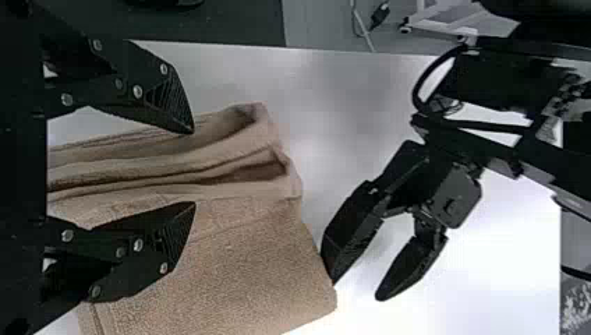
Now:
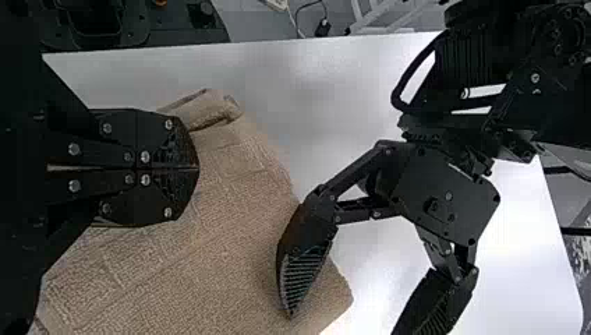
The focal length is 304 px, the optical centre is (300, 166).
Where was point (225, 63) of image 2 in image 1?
[264, 66]
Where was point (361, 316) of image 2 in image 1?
[335, 313]
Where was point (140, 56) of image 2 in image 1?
[189, 50]
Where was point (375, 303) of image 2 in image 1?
[351, 305]
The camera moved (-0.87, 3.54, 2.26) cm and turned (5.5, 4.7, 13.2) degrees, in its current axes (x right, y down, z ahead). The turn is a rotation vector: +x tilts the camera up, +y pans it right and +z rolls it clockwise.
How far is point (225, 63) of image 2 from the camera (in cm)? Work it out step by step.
In image 1: (264, 66)
Lens distortion: small
With the camera's turn undone = (264, 66) rotated by (-5.5, -4.7, -13.2) degrees = (221, 109)
Parallax in y = 109 - 63 = 46 px
Pixels from centre = 109 - 166 = -57 px
Depth = (focal length * move down - pixels from centre * move ahead) / parallax = (304 * 3.54 - (-57) * 2.26) / 46 = (1076.16 - (-128.82)) / 46 = 1204.98 / 46 = 26.2 cm
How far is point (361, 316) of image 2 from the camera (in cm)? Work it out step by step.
In image 1: (335, 313)
Lens distortion: small
With the camera's turn undone = (335, 313) rotated by (-5.5, -4.7, -13.2) degrees = (349, 339)
Parallax in y = 339 - 316 = 23 px
Pixels from centre = 339 - 166 = 173 px
Depth = (focal length * move down - pixels from centre * move ahead) / parallax = (304 * 3.54 - 173 * 2.26) / 23 = (1076.16 - 390.98) / 23 = 685.18 / 23 = 29.8 cm
